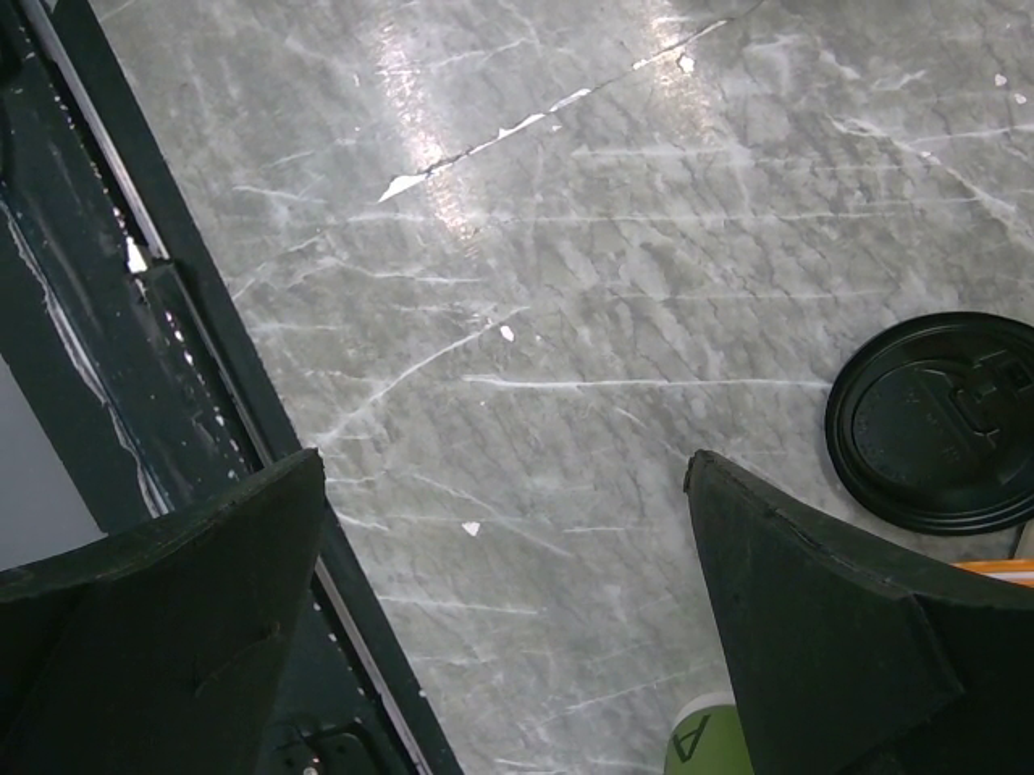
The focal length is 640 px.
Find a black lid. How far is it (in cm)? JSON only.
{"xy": [931, 404], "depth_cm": 26.0}
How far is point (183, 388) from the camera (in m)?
0.36
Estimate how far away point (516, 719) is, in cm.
35.9
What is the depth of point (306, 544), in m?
0.14
